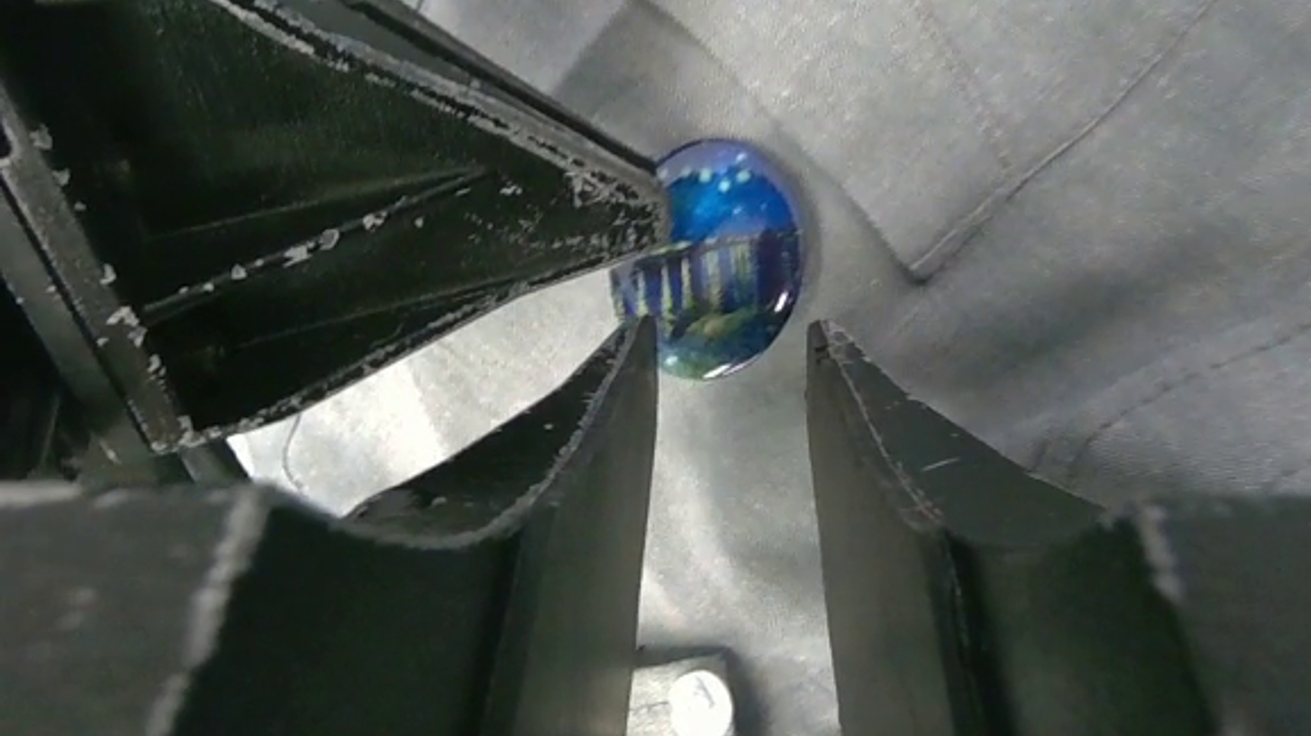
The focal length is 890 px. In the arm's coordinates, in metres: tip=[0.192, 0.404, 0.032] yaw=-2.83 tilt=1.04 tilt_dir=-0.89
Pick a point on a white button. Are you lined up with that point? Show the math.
White button: pixel (698, 698)
Where the gripper would land, going straight down: (730, 338)
Error right in the image ≈ -0.010 m
Error up in the image ≈ -0.064 m
Image right, in the arm's axes = (cos(yaw), sin(yaw)) = (cos(-2.83), sin(-2.83)) = (-0.952, -0.307)
Image up, in the arm's axes = (-sin(yaw), cos(yaw)) = (0.307, -0.952)
Move = error right × image right + error up × image up = -0.010 × (-0.952, -0.307) + (-0.064) × (0.307, -0.952) = (-0.010, 0.064) m
Target = tip + move = (0.192, 0.404) + (-0.010, 0.064) = (0.182, 0.468) m
Distance to move = √((-0.010)² + 0.064²) = 0.065 m
Lined up (within 0.02 m)? 0.065 ≥ 0.02, so no
